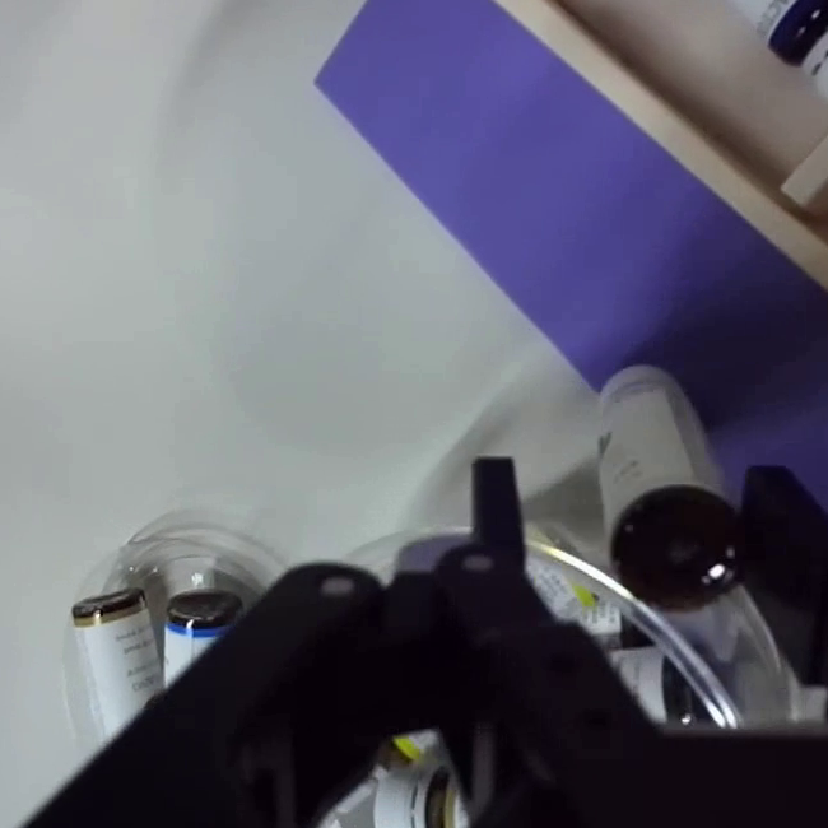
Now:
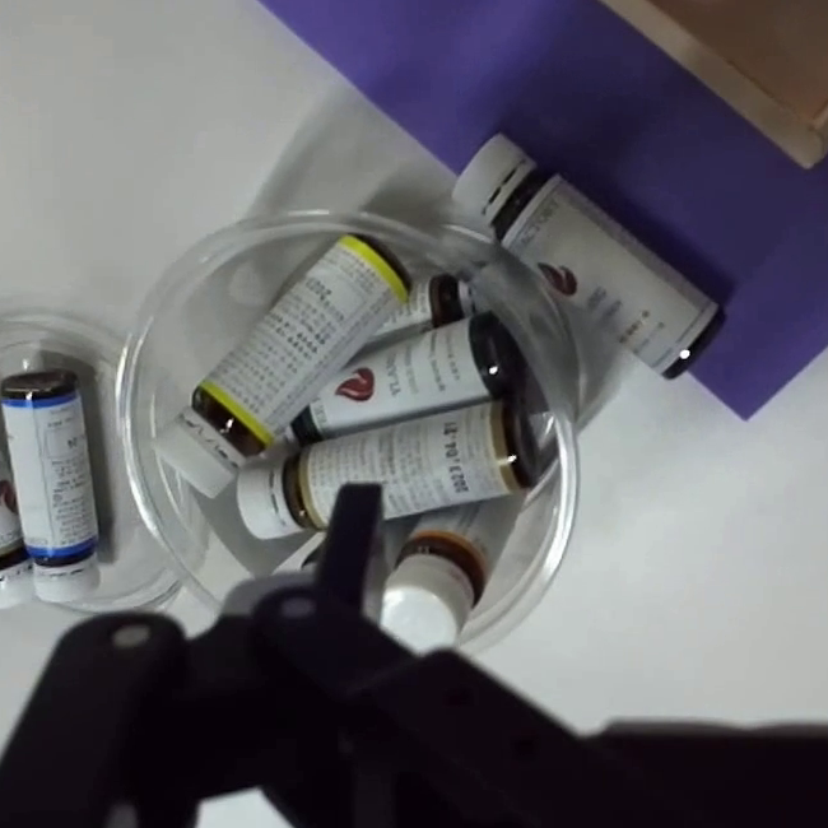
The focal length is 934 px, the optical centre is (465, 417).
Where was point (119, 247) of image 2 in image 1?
[303, 480]
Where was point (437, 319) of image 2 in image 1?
[626, 637]
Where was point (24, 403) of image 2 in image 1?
[185, 630]
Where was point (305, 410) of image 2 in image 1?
hidden
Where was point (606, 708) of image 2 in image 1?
out of view
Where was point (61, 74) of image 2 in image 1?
[275, 307]
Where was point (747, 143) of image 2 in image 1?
out of view
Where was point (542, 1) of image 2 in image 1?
[785, 295]
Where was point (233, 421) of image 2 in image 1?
hidden
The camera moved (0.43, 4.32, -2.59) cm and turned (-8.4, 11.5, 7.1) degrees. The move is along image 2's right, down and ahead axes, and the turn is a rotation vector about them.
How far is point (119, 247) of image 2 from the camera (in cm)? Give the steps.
In image 1: (303, 480)
Lens distortion: small
Corrected for the turn = (303, 480) rotated by (8.4, -11.5, -7.1) degrees = (102, 375)
Disparity in y = 375 − 247 = 128 px
Pixels from centre = 375 − 417 = -42 px
Depth = (focal length × move down − pixels from centre × move ahead) ÷ disparity = (934 × 4.32 − (-42) × (-2.59)) ÷ 128 = (4034.88 − 108.78) ÷ 128 = 3926.1 ÷ 128 = 30.7 cm
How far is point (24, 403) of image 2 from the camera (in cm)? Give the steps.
In image 1: (185, 630)
Lens distortion: small
Corrected for the turn = (185, 630) rotated by (8.4, -11.5, -7.1) degrees = (-2, 548)
Disparity in y = 548 − 403 = 145 px
Pixels from centre = 548 − 417 = 131 px
Depth = (focal length × move down − pixels from centre × move ahead) ÷ disparity = (934 × 4.32 − 131 × (-2.59)) ÷ 145 = (4034.88 − (-339.29)) ÷ 145 = 4374.17 ÷ 145 = 30.2 cm
